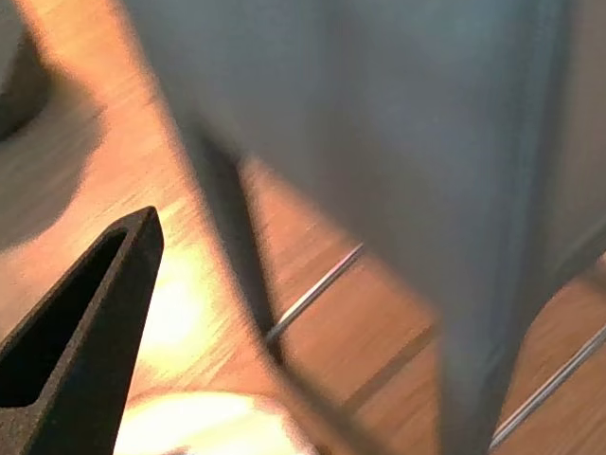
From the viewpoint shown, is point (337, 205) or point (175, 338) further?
point (175, 338)

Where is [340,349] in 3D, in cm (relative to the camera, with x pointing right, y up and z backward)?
(5.8, -18.3, -91.4)

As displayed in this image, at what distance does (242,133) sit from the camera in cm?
42.2

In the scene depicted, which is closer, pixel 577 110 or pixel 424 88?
pixel 424 88

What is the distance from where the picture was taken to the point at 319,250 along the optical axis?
1.022 m

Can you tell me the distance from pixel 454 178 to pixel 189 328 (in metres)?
0.828

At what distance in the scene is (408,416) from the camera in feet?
2.723

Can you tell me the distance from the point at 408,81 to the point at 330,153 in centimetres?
10.5

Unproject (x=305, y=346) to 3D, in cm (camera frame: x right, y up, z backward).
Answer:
(0.6, -18.1, -93.1)

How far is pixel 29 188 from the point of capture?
129.5cm

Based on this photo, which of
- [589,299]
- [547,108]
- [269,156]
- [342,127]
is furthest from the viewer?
[589,299]

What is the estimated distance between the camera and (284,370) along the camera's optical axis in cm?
91.9

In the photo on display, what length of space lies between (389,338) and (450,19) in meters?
0.774

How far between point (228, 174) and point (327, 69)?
1.131 feet

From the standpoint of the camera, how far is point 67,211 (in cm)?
122.9

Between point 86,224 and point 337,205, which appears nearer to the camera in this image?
point 337,205

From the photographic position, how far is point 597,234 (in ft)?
0.995

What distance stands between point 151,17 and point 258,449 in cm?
39.9

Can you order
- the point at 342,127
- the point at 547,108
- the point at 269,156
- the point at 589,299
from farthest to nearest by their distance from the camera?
the point at 589,299, the point at 269,156, the point at 342,127, the point at 547,108

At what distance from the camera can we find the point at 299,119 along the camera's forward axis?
1.060 feet

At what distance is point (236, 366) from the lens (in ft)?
3.089

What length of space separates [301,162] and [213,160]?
0.742ft

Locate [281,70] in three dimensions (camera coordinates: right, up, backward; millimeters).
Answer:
(-9, 76, -302)
